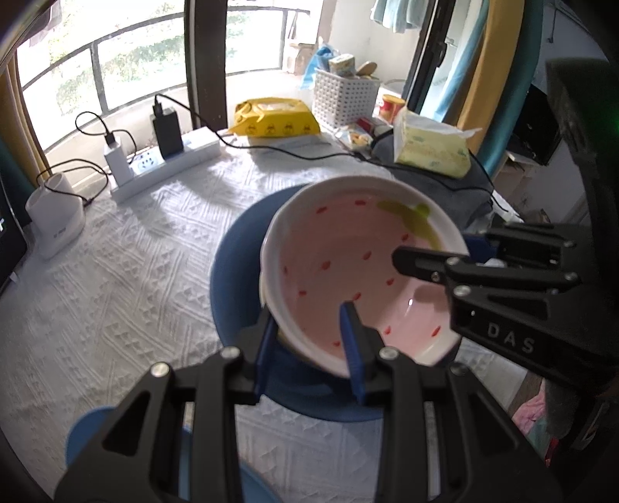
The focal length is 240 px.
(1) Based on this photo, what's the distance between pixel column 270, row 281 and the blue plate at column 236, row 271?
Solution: 4.0 cm
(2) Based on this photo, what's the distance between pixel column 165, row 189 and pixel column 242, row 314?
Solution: 24.7 cm
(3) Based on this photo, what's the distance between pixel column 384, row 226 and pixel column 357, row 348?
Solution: 10.4 cm
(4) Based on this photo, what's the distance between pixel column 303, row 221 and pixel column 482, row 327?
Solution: 11.3 cm
